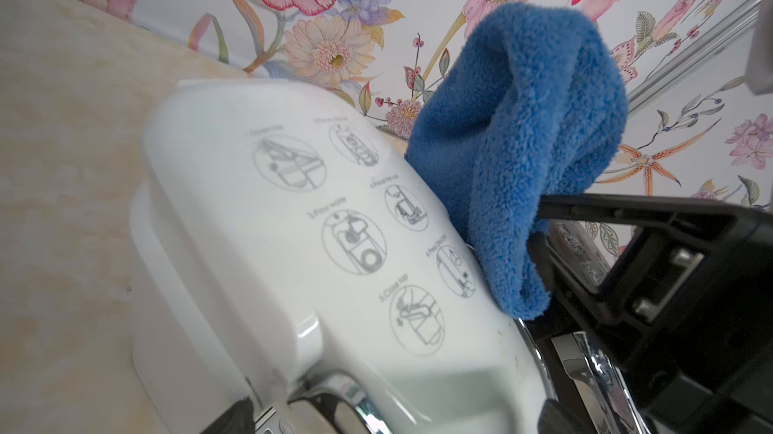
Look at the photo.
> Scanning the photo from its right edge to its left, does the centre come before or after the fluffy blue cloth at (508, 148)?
after
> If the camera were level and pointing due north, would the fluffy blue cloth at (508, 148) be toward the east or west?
east
